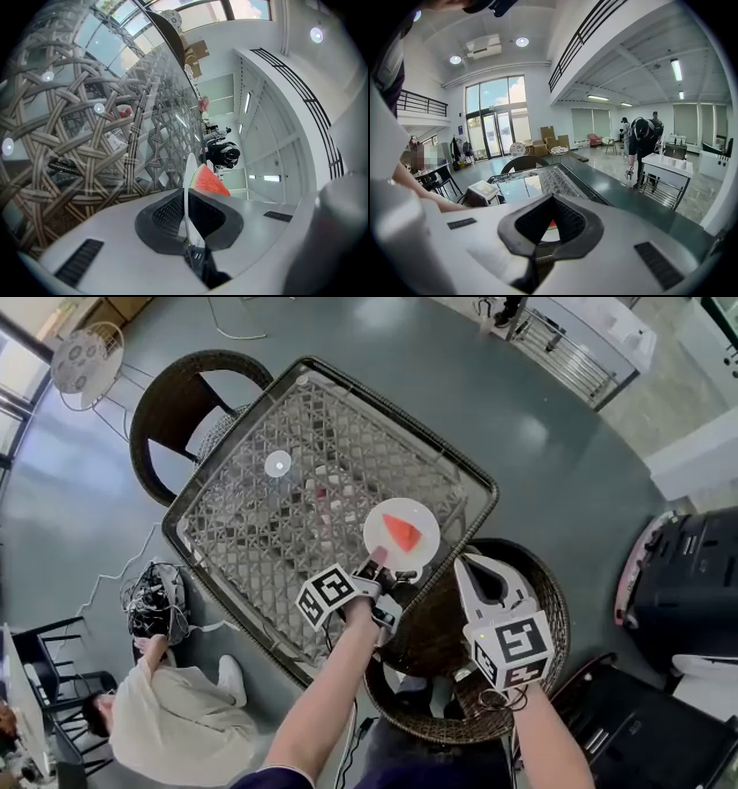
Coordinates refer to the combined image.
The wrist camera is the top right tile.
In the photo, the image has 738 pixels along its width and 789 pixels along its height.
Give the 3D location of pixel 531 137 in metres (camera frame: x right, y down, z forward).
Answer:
(-1.049, -0.622, 3.956)

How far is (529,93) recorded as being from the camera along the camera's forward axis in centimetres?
349.8

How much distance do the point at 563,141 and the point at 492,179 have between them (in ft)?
12.36

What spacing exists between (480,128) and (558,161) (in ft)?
12.95

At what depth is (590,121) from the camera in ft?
15.08

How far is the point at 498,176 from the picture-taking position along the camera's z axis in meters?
0.58

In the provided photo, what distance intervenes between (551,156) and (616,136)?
467.9cm

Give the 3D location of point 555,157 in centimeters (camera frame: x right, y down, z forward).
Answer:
(3.7, 25.5, 297.3)

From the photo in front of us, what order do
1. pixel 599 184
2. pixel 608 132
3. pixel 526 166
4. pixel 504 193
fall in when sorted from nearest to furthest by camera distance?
pixel 504 193, pixel 526 166, pixel 599 184, pixel 608 132

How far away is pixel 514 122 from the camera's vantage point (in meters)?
3.79

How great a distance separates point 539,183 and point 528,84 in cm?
452.9

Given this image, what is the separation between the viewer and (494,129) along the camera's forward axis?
358.6 cm

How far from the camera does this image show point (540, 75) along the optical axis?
3.39 m

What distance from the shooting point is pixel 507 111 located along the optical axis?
3565 millimetres

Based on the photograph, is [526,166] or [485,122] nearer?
[526,166]

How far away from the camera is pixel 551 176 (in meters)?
0.55

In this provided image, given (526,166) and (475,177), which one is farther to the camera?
(475,177)
